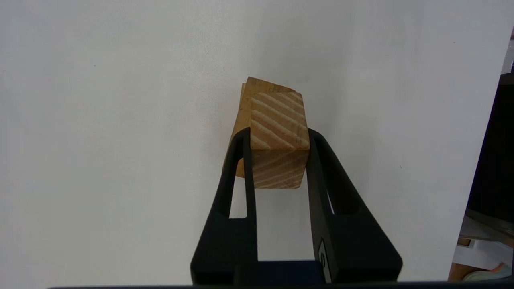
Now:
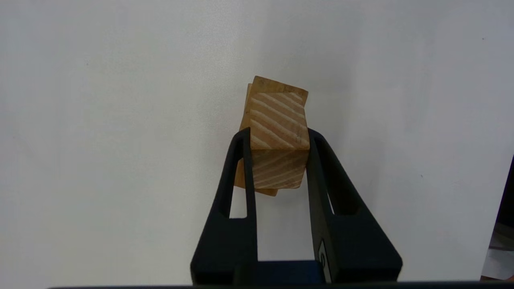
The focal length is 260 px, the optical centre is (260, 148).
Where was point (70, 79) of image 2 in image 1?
[78, 78]
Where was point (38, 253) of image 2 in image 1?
[48, 239]
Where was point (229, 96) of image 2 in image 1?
[225, 95]
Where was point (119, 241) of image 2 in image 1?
[123, 228]
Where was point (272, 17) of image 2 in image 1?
[265, 22]
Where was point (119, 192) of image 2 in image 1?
[123, 183]
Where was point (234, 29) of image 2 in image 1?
[230, 33]
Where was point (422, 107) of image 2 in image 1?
[400, 105]
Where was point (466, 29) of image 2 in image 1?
[439, 35]
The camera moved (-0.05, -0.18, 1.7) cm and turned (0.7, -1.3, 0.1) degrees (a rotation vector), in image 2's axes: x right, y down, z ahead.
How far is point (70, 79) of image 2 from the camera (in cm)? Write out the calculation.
Match in image 1: (78, 78)
Lens distortion: small
Without the rotation = (78, 78) rotated by (-0.7, 1.3, -0.1) degrees = (87, 83)
Parallax in x = 87 - 70 = 17 px
Pixels from centre = 87 - 260 = -173 px
Depth = (focal length · move right - pixels from centre · move ahead) / parallax = (260 · (-0.05) - (-173) · 1.7) / 17 = (-13 - (-294.1)) / 17 = 281.1 / 17 = 16.5 cm
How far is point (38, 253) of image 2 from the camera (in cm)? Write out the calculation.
Match in image 1: (48, 239)
Lens distortion: small
Without the rotation = (48, 239) rotated by (-0.7, 1.3, -0.1) degrees = (57, 241)
Parallax in x = 57 - 38 = 19 px
Pixels from centre = 57 - 260 = -203 px
Depth = (focal length · move right - pixels from centre · move ahead) / parallax = (260 · (-0.05) - (-203) · 1.7) / 19 = (-13 - (-345.1)) / 19 = 332.1 / 19 = 17.5 cm
